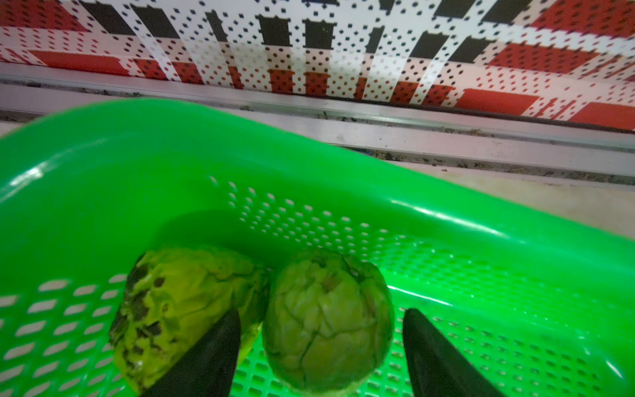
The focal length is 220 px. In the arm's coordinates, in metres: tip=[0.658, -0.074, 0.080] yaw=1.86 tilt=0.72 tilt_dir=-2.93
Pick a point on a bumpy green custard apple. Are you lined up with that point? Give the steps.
Bumpy green custard apple: at (329, 320)
Going straight down, the gripper lands at: (321, 322)
Offset right in the picture: about 0.002 m
Offset up in the picture: about 0.004 m
Picture right, in the arm's axes = (cos(yaw), sin(yaw)) = (cos(1.86), sin(1.86)) = (-0.285, 0.958)
Picture up, in the arm's axes = (-sin(yaw), cos(yaw)) = (-0.958, -0.285)
Move = offset right * picture right + offset up * picture up = 0.002 * (-0.285, 0.958) + 0.004 * (-0.958, -0.285) = (-0.004, 0.001) m
Target = tip + move = (0.658, -0.074) + (-0.004, 0.001) = (0.654, -0.073) m
Distance to move = sqrt((-0.004)^2 + 0.001^2) = 0.004 m
Lined up (within 0.02 m)? 0.004 < 0.02, so yes
